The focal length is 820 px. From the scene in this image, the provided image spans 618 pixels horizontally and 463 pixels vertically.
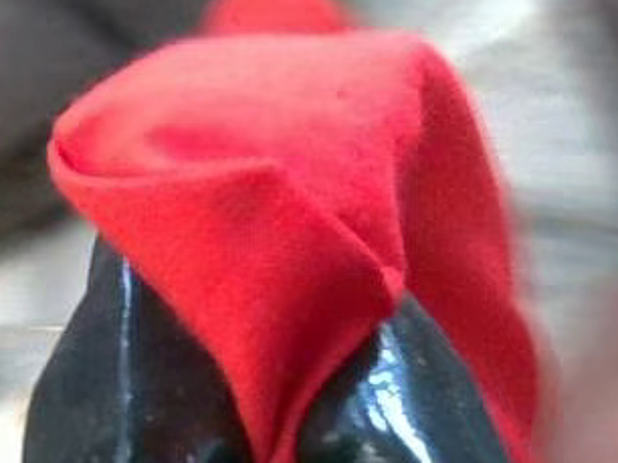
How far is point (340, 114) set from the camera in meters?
0.07

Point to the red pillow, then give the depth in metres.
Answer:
(307, 182), 0.060 metres

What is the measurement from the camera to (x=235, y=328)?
5.7cm

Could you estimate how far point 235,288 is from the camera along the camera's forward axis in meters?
0.06

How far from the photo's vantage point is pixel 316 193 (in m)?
0.06

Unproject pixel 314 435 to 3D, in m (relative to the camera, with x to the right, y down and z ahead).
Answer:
(0.000, 0.014, 0.057)

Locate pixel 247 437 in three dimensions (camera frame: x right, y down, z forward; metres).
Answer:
(-0.004, 0.015, 0.058)

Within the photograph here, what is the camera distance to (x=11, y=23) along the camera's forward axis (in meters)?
0.77

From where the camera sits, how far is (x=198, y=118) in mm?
62

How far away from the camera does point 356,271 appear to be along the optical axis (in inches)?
2.31

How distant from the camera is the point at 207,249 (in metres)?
0.06
